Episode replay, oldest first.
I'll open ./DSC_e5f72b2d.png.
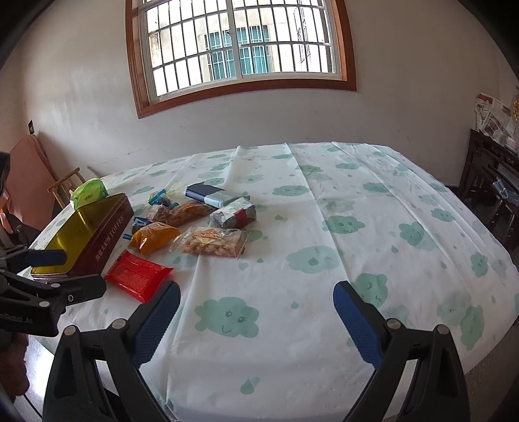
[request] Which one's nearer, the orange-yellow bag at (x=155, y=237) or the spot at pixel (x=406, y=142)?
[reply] orange-yellow bag at (x=155, y=237)
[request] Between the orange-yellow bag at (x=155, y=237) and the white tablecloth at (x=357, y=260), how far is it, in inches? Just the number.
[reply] 10.8
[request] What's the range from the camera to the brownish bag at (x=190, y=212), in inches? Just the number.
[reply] 12.6
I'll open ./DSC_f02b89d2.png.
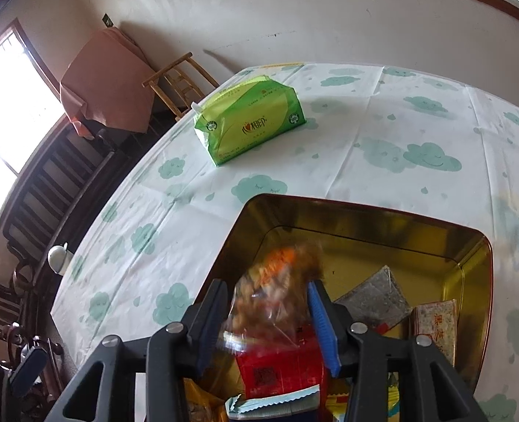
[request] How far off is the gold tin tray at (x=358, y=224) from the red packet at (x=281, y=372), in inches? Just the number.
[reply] 4.2
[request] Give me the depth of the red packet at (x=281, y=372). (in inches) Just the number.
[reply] 4.0
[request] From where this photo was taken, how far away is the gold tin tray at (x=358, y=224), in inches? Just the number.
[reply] 5.7
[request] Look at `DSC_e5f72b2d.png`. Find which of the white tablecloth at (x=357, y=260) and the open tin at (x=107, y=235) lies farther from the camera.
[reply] open tin
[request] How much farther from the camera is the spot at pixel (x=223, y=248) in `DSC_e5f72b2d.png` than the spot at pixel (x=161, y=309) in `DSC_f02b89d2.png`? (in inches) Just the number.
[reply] 1.8
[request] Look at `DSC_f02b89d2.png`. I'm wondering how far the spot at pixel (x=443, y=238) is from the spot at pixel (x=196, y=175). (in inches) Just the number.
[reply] 11.3
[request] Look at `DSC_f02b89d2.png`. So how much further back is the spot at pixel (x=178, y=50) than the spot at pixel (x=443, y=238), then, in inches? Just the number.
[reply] 49.1
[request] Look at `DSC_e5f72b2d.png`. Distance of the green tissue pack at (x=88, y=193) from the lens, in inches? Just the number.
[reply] 17.8
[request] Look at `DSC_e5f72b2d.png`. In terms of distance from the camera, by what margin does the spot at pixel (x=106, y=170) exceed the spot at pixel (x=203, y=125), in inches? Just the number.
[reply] 7.2
